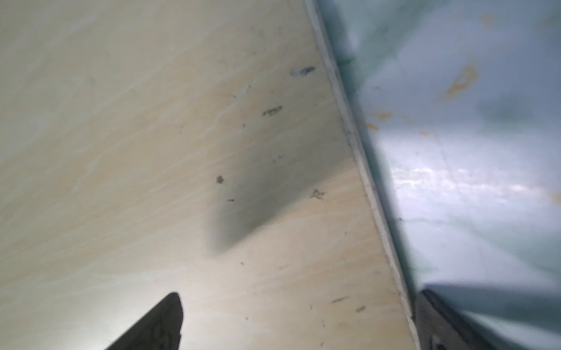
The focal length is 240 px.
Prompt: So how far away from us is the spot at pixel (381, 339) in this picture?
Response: Maybe 9.5cm.

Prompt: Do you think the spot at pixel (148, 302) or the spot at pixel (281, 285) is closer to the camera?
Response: The closer one is the spot at pixel (281, 285).

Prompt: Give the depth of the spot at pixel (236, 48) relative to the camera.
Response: About 8.2cm.

